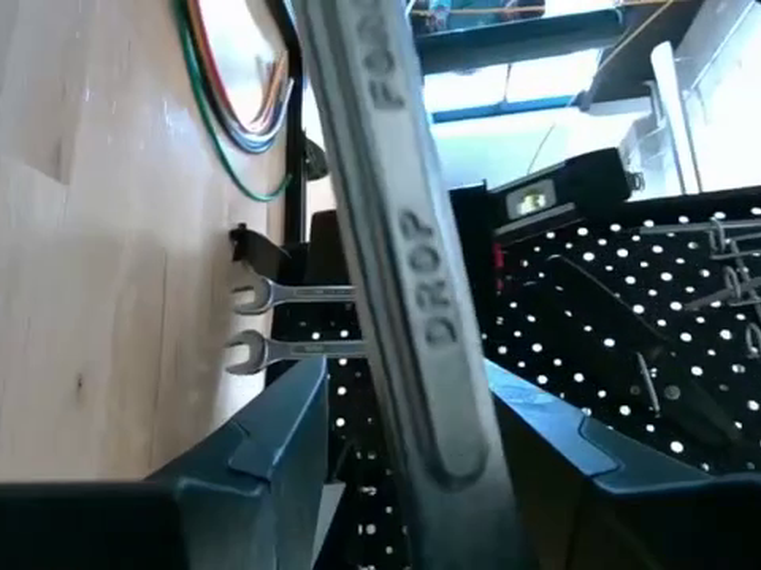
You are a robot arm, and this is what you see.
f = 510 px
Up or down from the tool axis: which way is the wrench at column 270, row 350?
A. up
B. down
B
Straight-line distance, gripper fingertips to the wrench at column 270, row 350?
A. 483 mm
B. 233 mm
B
